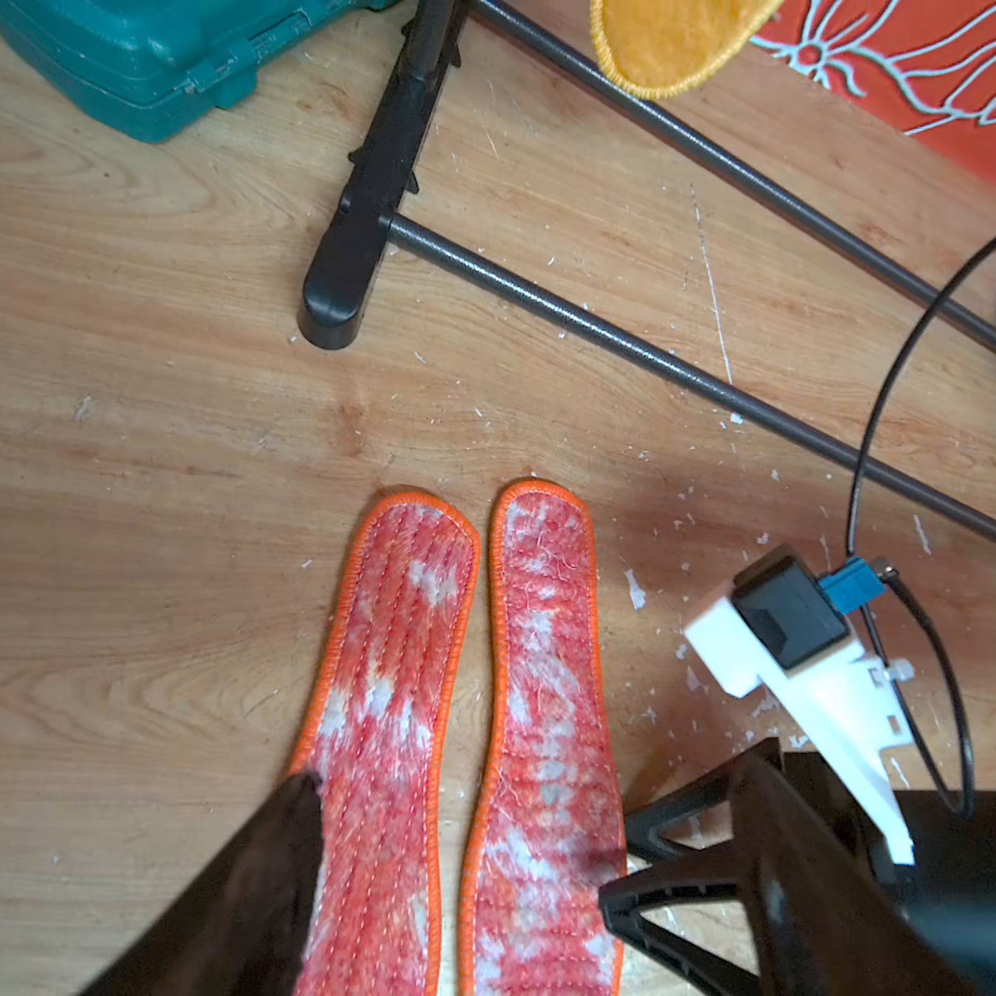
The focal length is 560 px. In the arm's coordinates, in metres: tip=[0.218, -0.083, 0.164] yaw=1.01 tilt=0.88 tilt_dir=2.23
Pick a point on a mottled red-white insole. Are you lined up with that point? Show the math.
Mottled red-white insole: pixel (378, 710)
Where the gripper would land if lowered vertically: (364, 737)
Offset right in the picture ≈ 0.005 m
Offset up in the picture ≈ 0.010 m
Picture right, in the arm's axes = (cos(yaw), sin(yaw)) = (cos(1.01), sin(1.01)) = (0.532, 0.847)
Picture up, in the arm's axes = (-sin(yaw), cos(yaw)) = (-0.847, 0.532)
Move = offset right × picture right + offset up × picture up = 0.005 × (0.532, 0.847) + 0.010 × (-0.847, 0.532) = (-0.006, 0.010) m
New position = tip + move = (0.218, -0.083) + (-0.006, 0.010) = (0.212, -0.073) m
Distance to move = √((-0.006)² + 0.010²) = 0.012 m
Lined up (within 0.02 m)? 0.012 < 0.02, so yes
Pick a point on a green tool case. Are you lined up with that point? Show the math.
Green tool case: pixel (145, 64)
Where the gripper would land if lowered vertically: (364, 737)
Offset right in the picture ≈ -0.113 m
Offset up in the picture ≈ 0.238 m
Picture right, in the arm's axes = (cos(yaw), sin(yaw)) = (cos(1.01), sin(1.01)) = (0.532, 0.847)
Picture up, in the arm's axes = (-sin(yaw), cos(yaw)) = (-0.847, 0.532)
Move = offset right × picture right + offset up × picture up = -0.113 × (0.532, 0.847) + 0.238 × (-0.847, 0.532) = (-0.262, 0.031) m
New position = tip + move = (0.218, -0.083) + (-0.262, 0.031) = (-0.044, -0.052) m
Distance to move = √((-0.262)² + 0.031²) = 0.264 m
Lined up (within 0.02 m)? 0.264 ≥ 0.02, so no
